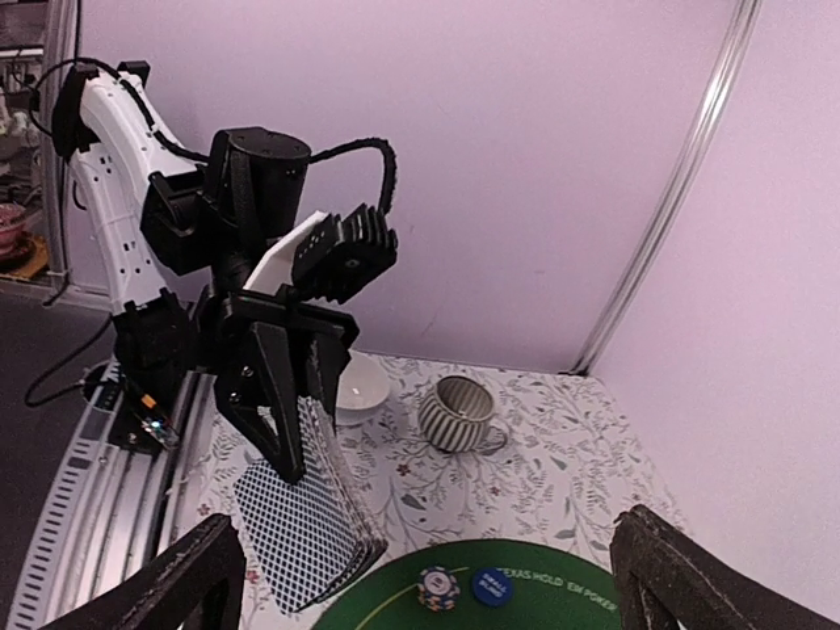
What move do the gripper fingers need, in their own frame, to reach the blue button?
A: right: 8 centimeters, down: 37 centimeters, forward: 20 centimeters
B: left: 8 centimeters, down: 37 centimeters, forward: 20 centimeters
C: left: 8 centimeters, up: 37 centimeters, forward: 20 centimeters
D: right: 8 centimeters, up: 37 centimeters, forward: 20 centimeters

A

